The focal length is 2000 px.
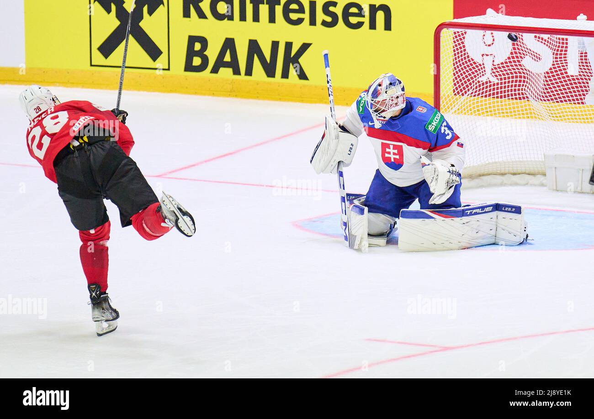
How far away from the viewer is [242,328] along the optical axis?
829 centimetres

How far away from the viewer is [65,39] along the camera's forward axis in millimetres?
21078

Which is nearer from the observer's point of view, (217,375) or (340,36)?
(217,375)

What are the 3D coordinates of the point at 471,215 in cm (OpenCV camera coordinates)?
(92, 3, 1062)

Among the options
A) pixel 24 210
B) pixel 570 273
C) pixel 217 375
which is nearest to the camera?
pixel 217 375

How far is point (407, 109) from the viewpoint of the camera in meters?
10.4

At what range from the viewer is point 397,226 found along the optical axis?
11.6m

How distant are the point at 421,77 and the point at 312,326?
10472 mm

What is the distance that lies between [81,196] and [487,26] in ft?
19.5

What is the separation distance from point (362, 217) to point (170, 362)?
10.4 feet

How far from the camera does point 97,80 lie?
68.9 ft

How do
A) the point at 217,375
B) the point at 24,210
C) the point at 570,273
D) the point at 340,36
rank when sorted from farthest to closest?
1. the point at 340,36
2. the point at 24,210
3. the point at 570,273
4. the point at 217,375

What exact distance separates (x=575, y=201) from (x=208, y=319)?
5.03 meters

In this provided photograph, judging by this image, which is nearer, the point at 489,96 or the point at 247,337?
the point at 247,337

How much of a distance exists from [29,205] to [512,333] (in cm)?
549

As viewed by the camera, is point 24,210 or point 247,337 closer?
point 247,337

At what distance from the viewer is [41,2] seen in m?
21.2

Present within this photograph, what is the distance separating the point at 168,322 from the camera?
8.47 metres

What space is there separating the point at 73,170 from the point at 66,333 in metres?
0.76

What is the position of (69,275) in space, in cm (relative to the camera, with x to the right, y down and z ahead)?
(-112, 33, 982)

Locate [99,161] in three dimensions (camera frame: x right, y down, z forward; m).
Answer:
(-0.77, -0.19, 7.85)

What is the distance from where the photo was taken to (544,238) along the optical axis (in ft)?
36.4

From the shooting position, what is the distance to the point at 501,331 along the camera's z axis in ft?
26.5
